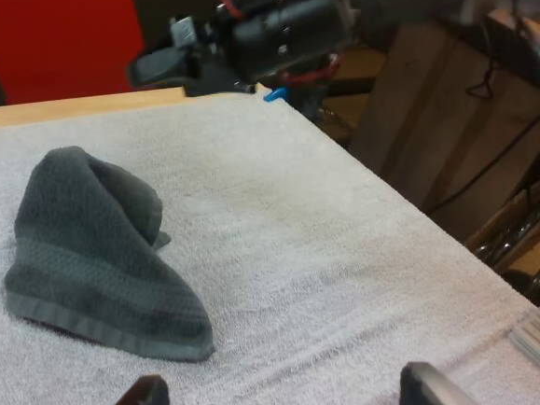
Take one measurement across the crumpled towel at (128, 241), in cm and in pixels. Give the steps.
Physical size ≈ 15.3 cm
Edge pixels: (95, 342), (147, 185)
Size in pixels = √((147 − 95)² + (342 − 185)²) = 165 px
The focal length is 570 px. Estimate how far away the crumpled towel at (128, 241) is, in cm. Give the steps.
Depth = focal length × physical size ÷ size in pixels = 570 × 15.3 ÷ 165 = 52.9 cm
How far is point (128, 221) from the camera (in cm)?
48.3
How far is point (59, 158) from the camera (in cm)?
45.1
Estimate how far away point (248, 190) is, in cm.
69.6
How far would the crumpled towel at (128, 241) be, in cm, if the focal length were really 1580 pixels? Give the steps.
Depth = focal length × physical size ÷ size in pixels = 1580 × 15.3 ÷ 165 = 146.5 cm
